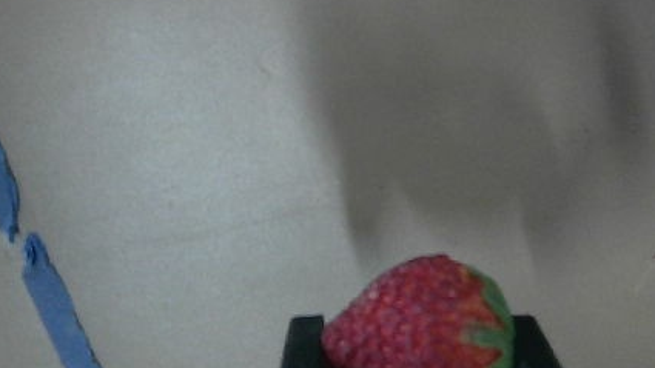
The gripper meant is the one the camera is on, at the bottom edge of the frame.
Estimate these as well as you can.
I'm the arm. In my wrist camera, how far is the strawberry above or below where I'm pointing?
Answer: 1.5cm up.
